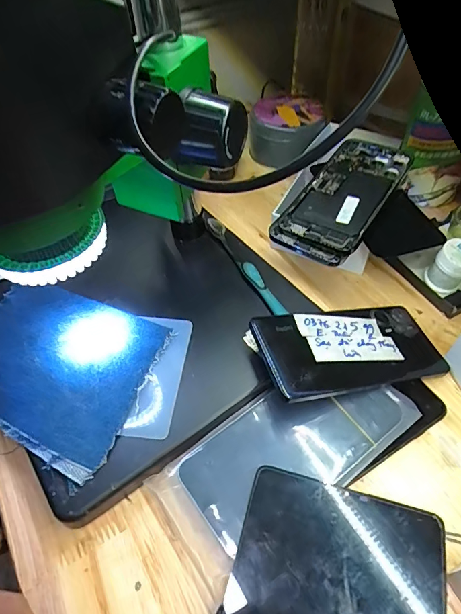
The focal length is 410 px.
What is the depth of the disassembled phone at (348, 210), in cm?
40.8
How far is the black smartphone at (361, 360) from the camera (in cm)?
32.7
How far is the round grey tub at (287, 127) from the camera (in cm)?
53.6
